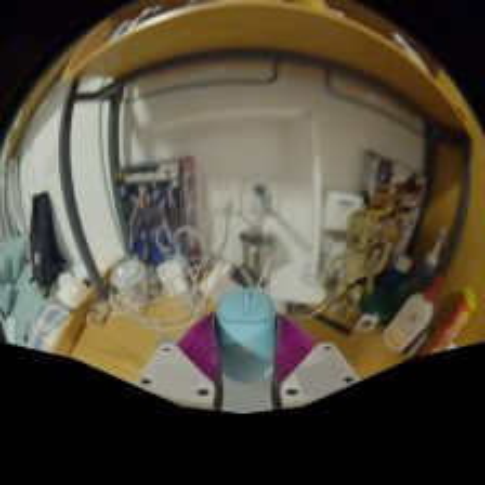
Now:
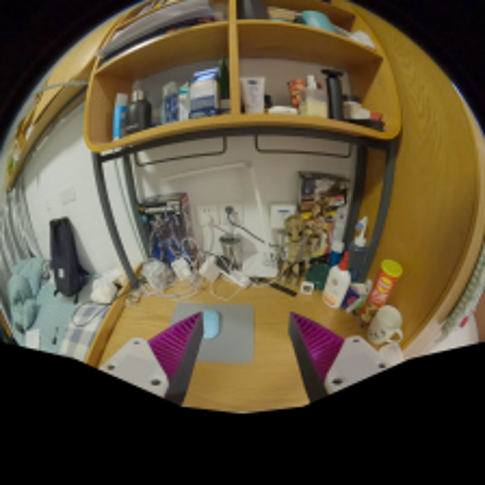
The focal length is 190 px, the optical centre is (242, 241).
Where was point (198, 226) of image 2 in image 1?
[205, 211]
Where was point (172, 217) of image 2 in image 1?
[165, 192]
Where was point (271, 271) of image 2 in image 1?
[315, 294]
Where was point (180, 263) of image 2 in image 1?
[172, 268]
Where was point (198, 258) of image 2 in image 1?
[201, 265]
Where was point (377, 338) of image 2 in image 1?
out of view
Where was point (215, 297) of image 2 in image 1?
hidden
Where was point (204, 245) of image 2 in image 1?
[212, 244]
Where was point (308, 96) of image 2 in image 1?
out of view
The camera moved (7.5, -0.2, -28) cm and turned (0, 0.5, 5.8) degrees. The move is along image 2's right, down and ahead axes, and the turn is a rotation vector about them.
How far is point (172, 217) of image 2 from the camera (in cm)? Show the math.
Same point in image 1: (165, 192)
Lens distortion: too large to triangulate
Estimated depth ≈ 65.4 cm
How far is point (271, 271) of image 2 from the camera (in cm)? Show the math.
Same point in image 1: (315, 294)
Lens distortion: too large to triangulate
Estimated depth ≈ 70.7 cm
